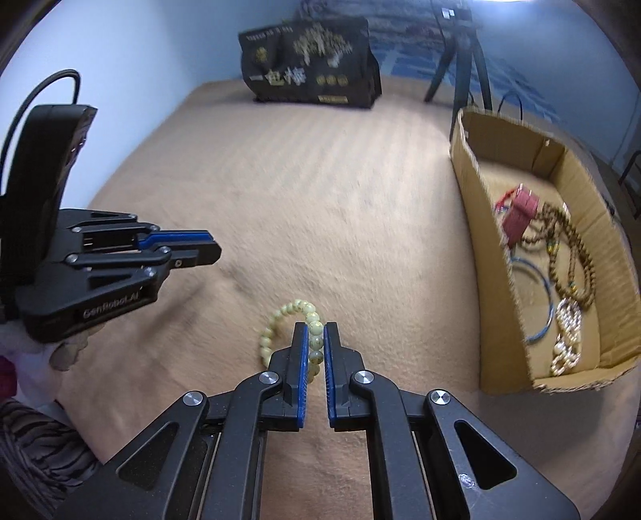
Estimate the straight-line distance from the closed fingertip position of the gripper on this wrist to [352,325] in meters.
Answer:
0.041

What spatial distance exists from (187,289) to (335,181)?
0.565 feet

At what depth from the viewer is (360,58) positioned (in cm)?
24.3

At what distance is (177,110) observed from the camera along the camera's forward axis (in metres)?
0.448

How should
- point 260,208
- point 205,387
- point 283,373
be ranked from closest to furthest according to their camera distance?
point 283,373 → point 205,387 → point 260,208

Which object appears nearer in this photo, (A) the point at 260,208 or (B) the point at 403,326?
(B) the point at 403,326

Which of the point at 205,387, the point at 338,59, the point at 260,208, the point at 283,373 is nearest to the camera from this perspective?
the point at 283,373

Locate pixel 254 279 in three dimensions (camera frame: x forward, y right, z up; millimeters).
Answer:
(191, -48, -11)

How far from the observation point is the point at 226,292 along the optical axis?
0.190 meters

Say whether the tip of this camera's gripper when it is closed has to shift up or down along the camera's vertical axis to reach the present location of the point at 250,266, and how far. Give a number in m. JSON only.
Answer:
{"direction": "up", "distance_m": 0.036}

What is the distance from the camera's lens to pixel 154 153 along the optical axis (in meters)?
0.349

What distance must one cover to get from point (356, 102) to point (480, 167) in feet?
0.669

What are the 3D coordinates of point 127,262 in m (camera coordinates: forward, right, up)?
(0.103, -0.099, 0.002)

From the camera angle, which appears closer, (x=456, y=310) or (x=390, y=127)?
(x=456, y=310)

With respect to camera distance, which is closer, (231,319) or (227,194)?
(231,319)

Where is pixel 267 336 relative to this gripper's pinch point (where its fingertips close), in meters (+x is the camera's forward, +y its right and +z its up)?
(0.036, -0.035, -0.013)

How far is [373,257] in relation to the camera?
7.29 inches

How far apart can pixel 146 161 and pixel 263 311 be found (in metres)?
0.386

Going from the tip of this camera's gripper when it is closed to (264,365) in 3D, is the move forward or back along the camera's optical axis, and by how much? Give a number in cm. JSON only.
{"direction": "forward", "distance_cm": 2.8}

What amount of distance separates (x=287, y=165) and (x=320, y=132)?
0.250ft

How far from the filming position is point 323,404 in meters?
0.140

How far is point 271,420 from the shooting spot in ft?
0.199

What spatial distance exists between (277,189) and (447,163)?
190mm

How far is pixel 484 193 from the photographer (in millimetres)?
130

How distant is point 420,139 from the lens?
0.257 meters

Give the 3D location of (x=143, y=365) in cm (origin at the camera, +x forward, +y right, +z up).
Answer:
(16.8, -15.5, -9.0)

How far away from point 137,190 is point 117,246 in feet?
0.783
